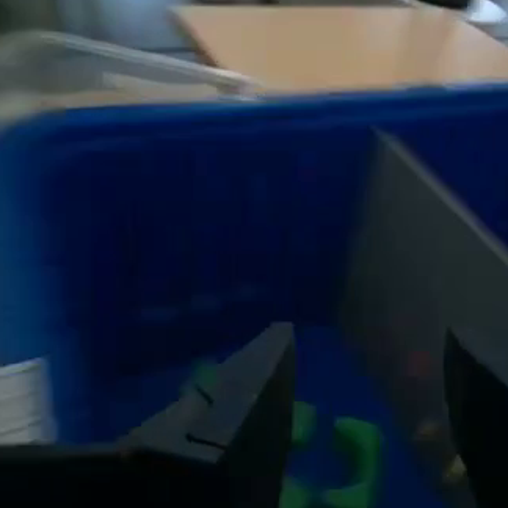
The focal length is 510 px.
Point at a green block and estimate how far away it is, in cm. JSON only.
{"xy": [304, 413], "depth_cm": 35.7}
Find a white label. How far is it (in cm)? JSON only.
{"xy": [8, 389], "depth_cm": 14.6}
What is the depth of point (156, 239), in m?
0.298
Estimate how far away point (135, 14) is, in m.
2.403
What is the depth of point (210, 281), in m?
0.341
